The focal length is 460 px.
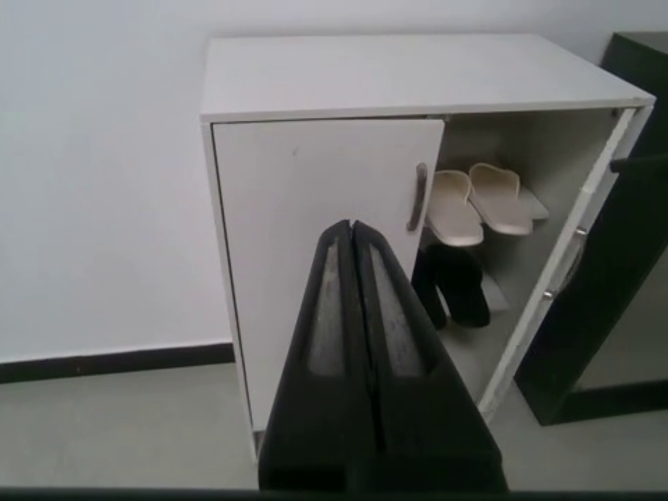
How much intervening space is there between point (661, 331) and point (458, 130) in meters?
0.55

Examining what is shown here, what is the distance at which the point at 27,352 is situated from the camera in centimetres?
100.2

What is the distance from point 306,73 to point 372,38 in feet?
0.65

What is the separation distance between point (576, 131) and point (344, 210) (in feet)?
1.21

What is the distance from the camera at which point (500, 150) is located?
2.851 ft

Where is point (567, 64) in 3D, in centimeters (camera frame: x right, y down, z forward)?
(31.6, -25.2, 63.1)

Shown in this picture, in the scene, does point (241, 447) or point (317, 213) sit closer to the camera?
point (317, 213)

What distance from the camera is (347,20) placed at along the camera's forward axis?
2.271ft

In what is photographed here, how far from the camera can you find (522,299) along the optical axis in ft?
2.67

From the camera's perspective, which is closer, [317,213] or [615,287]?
[317,213]

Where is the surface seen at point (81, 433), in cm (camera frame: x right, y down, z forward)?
(-56.4, 40.9, 97.8)

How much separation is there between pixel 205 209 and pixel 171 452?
0.54 m

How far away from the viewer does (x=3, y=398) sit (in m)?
1.02

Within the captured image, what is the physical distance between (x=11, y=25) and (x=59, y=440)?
829 millimetres

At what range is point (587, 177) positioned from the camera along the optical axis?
0.63 metres

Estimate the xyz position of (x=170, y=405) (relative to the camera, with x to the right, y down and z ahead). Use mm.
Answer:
(-382, 362, 1035)

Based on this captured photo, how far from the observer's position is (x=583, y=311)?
89.1 cm

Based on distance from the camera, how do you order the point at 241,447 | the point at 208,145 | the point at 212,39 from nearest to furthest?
1. the point at 208,145
2. the point at 212,39
3. the point at 241,447

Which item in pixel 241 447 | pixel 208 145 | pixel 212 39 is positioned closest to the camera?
pixel 208 145

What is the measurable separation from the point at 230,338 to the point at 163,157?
0.49 meters

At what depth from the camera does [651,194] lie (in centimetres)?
72.3

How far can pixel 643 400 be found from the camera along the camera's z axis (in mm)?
1076
